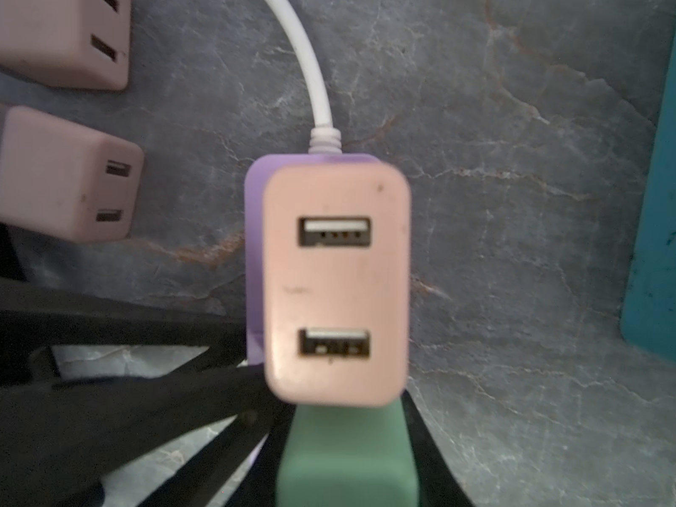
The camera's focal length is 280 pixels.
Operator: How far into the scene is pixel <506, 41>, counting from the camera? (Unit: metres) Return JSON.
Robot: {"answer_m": 0.112}
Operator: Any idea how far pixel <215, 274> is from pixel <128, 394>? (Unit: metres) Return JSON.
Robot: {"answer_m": 0.071}
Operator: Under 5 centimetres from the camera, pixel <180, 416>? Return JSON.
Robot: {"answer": false}
